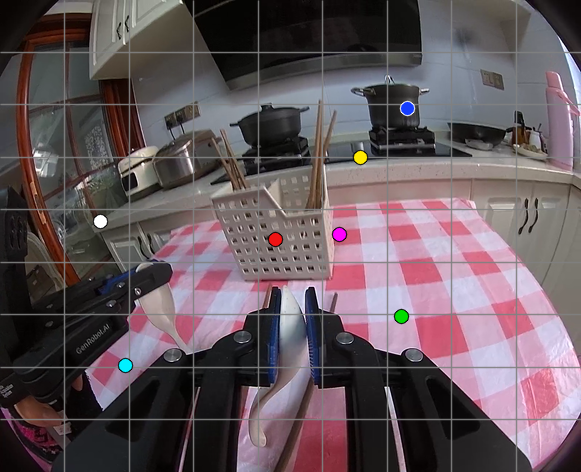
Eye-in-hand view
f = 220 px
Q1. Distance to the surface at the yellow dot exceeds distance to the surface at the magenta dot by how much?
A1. About 0.116m

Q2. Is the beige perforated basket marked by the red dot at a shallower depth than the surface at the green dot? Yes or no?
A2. No

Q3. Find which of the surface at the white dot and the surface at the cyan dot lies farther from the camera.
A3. The surface at the white dot

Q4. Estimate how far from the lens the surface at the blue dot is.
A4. About 0.564m

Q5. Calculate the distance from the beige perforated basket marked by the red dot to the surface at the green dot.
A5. About 0.187m

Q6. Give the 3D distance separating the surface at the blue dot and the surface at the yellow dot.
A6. About 0.289m

